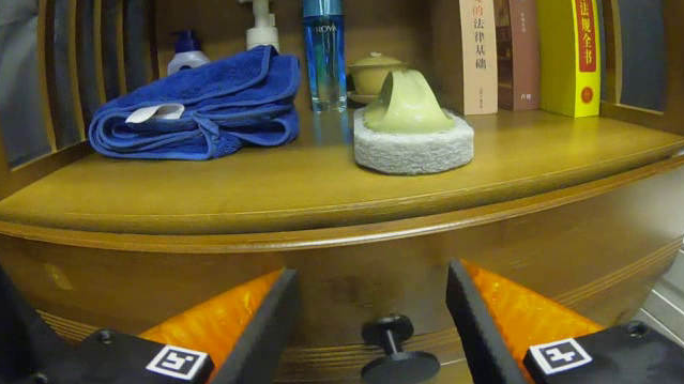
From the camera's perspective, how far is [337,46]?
416 millimetres

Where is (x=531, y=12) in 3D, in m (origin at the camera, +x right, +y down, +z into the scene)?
(0.218, -0.228, 0.306)

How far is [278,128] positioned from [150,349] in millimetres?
235

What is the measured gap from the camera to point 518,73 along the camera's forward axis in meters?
0.341

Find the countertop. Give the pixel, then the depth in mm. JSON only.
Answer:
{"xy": [269, 178], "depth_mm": 216}

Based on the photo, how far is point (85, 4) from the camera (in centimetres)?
24.9

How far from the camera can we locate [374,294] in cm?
16.3

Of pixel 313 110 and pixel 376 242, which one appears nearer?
pixel 376 242

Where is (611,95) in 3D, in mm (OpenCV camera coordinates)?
(285, -103, 276)

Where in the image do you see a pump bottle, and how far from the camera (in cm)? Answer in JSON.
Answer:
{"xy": [260, 22], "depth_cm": 41.6}

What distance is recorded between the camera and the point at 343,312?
0.165 metres

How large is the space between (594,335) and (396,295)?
0.103m

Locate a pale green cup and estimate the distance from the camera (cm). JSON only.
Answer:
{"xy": [408, 103], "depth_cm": 20.5}

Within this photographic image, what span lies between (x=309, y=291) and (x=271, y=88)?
209 millimetres

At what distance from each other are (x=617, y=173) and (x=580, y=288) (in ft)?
0.296

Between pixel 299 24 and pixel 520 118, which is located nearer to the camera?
pixel 520 118

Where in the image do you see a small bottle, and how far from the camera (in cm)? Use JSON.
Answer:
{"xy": [187, 52], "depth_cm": 41.3}

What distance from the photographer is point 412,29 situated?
460mm

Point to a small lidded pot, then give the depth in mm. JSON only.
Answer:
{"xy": [375, 72], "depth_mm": 413}

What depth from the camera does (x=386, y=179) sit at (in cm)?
20.1

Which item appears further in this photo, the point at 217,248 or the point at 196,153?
the point at 196,153

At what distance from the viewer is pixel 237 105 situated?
10.28 inches
